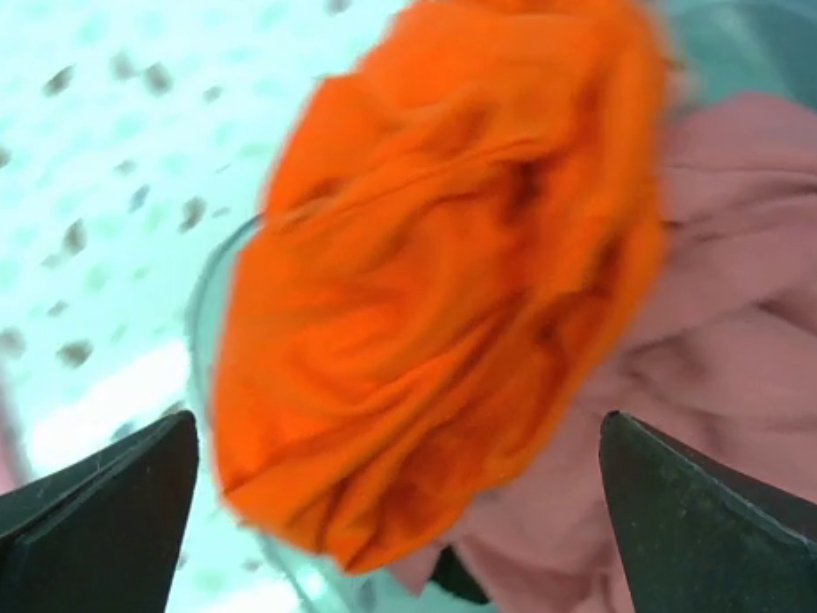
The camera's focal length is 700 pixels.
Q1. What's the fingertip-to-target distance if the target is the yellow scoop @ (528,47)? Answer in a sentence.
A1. I don't see any yellow scoop in this image.

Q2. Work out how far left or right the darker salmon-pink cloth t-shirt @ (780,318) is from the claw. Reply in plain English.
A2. 13.8 cm right to line up with the darker salmon-pink cloth t-shirt @ (780,318).

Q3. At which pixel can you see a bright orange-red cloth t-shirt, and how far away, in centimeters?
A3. (443,247), 21.8 cm

